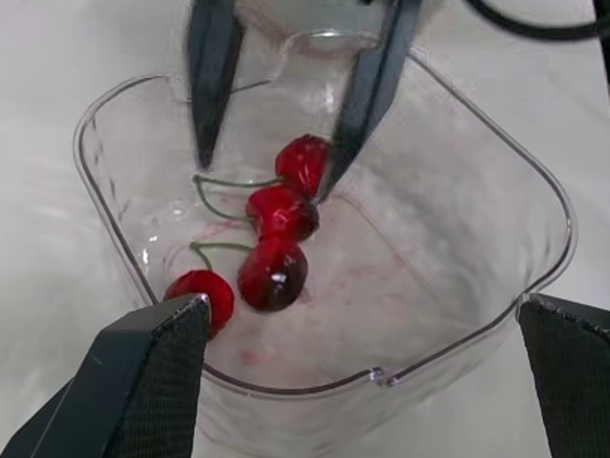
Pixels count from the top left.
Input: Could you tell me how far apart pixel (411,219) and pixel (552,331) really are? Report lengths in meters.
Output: 0.214
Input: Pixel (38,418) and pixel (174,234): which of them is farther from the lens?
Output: pixel (174,234)
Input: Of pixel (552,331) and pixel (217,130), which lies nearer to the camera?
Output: pixel (552,331)
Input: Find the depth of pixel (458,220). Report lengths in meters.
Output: 0.305
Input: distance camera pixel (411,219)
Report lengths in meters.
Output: 0.302
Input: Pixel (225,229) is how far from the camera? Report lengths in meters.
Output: 0.286
